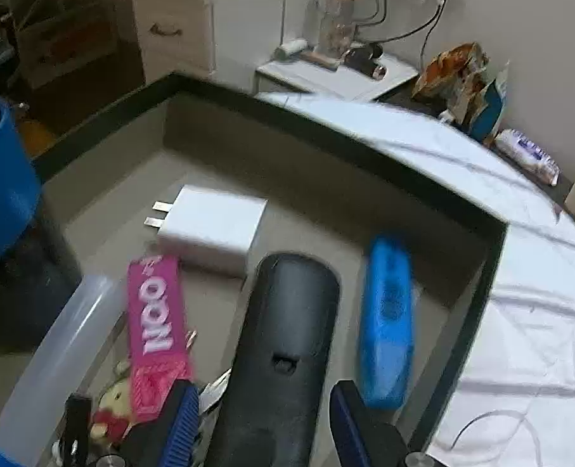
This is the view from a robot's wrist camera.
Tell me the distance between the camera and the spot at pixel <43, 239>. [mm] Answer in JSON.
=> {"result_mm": 147}
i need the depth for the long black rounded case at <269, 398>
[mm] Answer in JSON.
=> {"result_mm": 152}
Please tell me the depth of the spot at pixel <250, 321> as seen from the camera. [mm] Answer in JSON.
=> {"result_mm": 177}
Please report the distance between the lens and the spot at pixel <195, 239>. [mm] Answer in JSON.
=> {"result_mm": 196}
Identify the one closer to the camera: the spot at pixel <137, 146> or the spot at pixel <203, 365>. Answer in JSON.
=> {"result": "spot at pixel <203, 365>"}
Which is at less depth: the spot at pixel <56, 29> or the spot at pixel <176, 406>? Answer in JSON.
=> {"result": "spot at pixel <176, 406>"}
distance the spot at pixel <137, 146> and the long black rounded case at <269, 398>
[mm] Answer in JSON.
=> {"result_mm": 191}
